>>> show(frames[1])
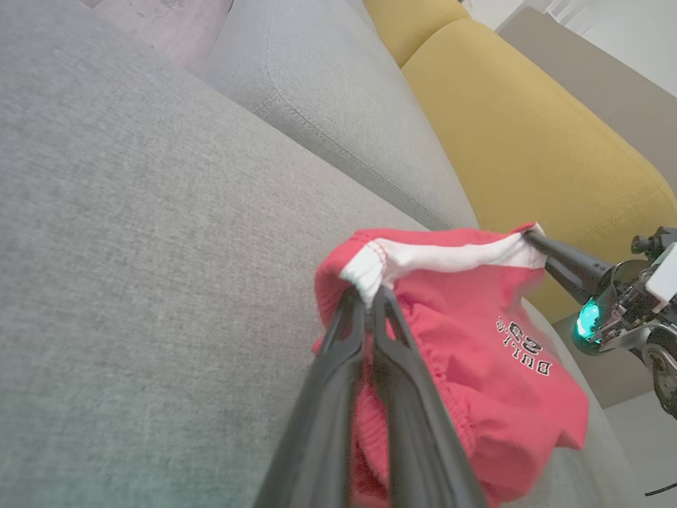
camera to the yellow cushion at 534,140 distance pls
approximately 78.2 centimeters

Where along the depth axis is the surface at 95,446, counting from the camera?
approximately 8.8 centimeters

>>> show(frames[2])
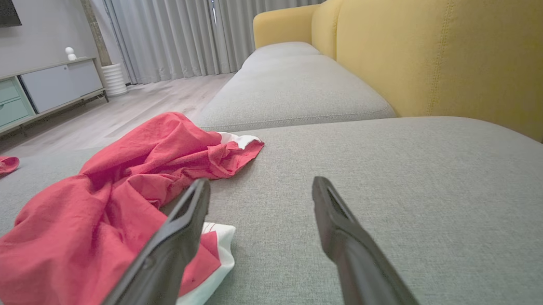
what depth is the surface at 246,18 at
approximately 340.2 centimeters

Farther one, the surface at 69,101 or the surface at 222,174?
the surface at 69,101

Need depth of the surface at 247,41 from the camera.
approximately 351.7 centimeters

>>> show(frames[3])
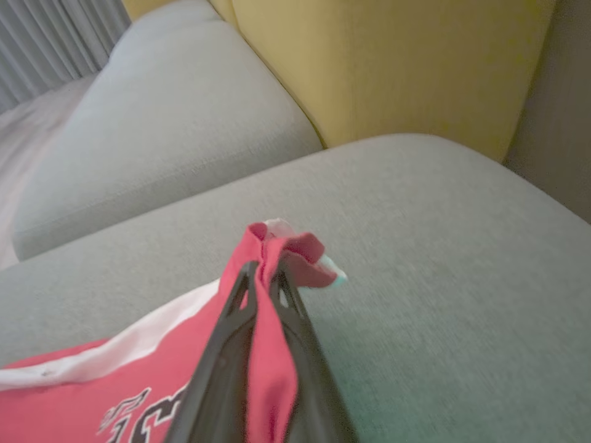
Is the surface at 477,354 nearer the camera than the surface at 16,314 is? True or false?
true

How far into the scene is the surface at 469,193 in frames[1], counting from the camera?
approximately 85.9 centimeters

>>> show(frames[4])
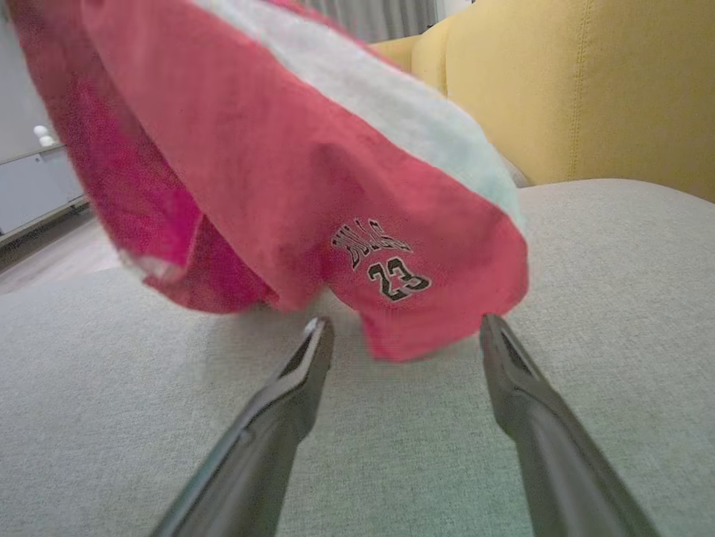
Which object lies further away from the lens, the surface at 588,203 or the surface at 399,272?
the surface at 588,203

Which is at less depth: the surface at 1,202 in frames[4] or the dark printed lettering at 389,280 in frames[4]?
the dark printed lettering at 389,280 in frames[4]

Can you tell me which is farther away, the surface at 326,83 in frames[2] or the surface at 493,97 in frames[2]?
the surface at 326,83 in frames[2]

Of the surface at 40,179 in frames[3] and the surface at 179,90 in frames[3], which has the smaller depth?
the surface at 40,179 in frames[3]

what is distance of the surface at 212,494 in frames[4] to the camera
approximately 6.4 centimeters

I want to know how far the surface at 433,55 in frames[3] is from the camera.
approximately 39.9 centimeters

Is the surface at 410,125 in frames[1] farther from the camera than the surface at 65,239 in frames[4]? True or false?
false

